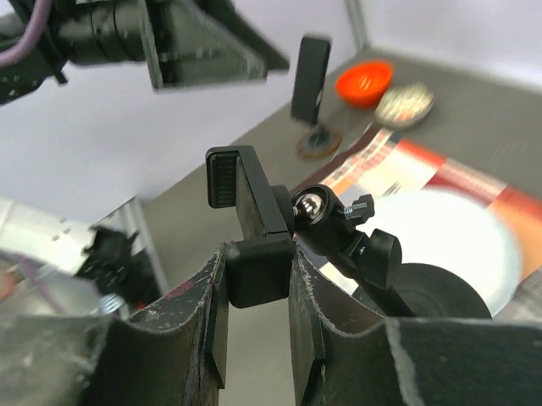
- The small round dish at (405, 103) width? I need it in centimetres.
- 10.0 centimeters
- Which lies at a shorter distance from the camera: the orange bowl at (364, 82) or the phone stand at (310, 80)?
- the phone stand
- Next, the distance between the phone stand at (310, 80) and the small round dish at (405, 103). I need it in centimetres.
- 18.2 centimeters
